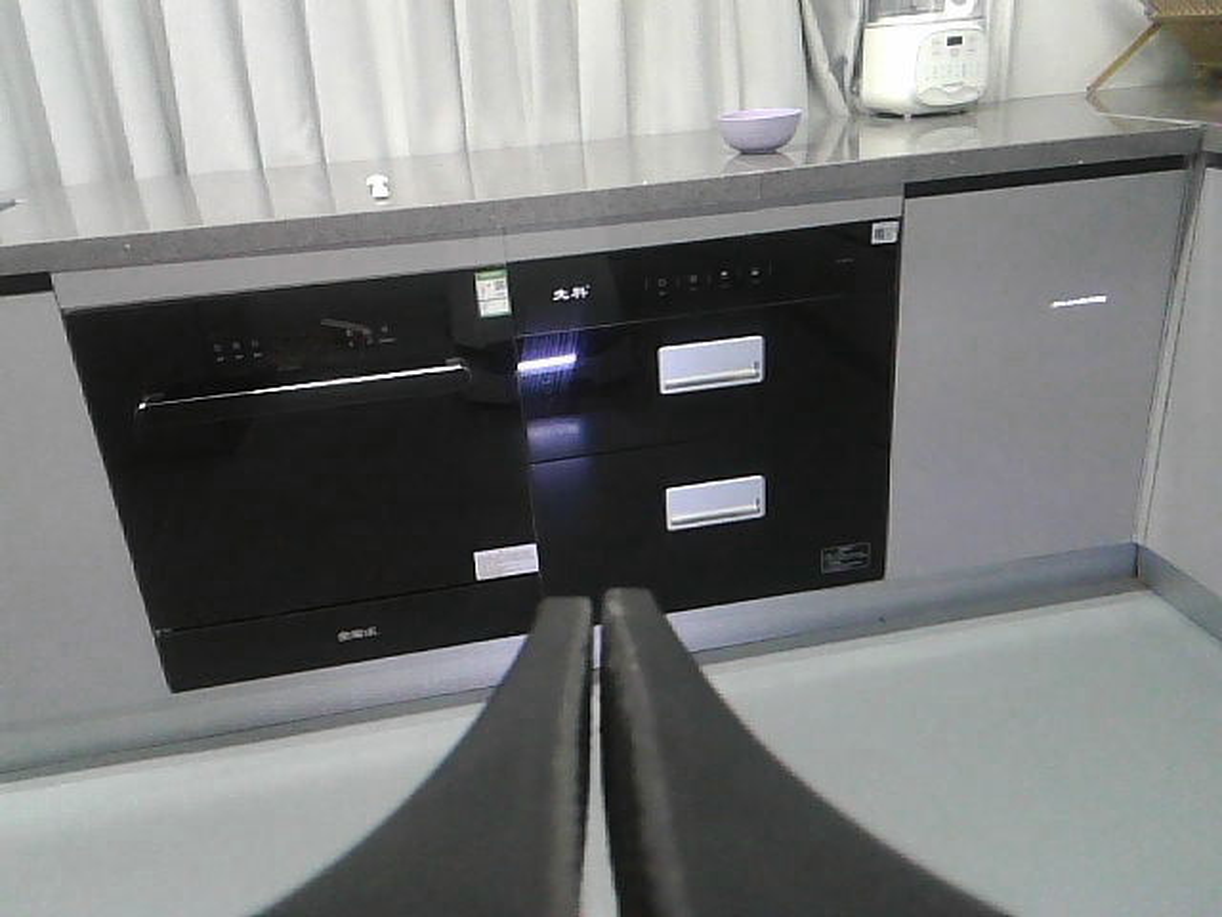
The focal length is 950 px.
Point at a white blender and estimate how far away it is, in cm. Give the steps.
Location: (923, 46)
Edge pixels: (862, 58), (988, 58)
Apparent size = 988 - 862 = 126 px
Real size: about 22.4 cm
Distance from the camera = focal length * real size / apparent size = 950 * 22.4 / 126 = 168.9 cm
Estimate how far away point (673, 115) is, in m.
1.91
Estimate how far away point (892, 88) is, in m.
1.78
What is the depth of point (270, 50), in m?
1.75
